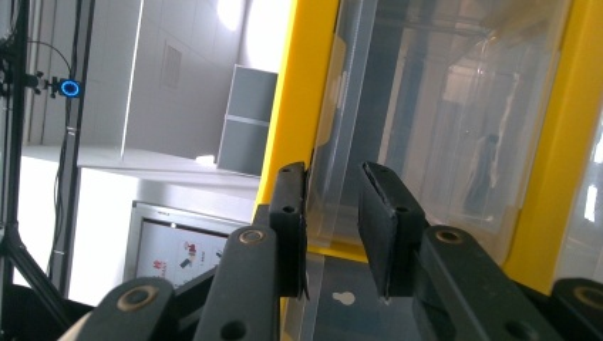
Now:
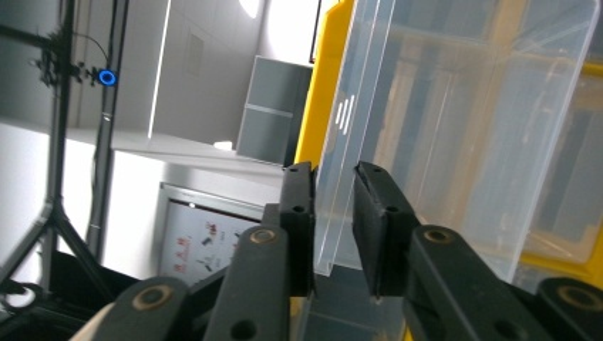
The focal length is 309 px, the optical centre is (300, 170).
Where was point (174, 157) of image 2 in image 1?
[148, 172]
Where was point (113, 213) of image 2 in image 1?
[80, 237]
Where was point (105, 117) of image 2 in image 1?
[70, 131]
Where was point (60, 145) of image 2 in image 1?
[14, 163]
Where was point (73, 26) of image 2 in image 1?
[28, 31]
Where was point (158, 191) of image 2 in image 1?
[131, 210]
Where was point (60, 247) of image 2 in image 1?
[15, 280]
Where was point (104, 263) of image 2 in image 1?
[69, 294]
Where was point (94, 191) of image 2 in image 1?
[58, 213]
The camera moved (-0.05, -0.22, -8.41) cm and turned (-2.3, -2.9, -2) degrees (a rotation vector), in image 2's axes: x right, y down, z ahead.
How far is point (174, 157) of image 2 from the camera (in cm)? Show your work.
Same point in image 1: (148, 172)
Lens distortion: small
With the camera's turn undone = (148, 172) rotated by (2.3, 2.9, 2) degrees = (167, 155)
Parallax in x = 167 - 174 = -7 px, too small to triangulate
Depth by eye ≈ 157.6 cm
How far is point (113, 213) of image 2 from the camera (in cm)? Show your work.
Same point in image 1: (80, 237)
Lens distortion: small
With the camera's turn undone = (80, 237) rotated by (2.3, 2.9, 2) degrees = (102, 215)
Parallax in x = 102 - 113 = -11 px
Pixels from centre = 102 - 300 = -198 px
Depth = (focal length * move right - pixels from centre * move ahead) / parallax = (309 * (-0.05) - (-198) * (-8.41)) / (-11) = (-15.45 - 1665.18) / (-11) = -1680.63 / (-11) = 152.8 cm
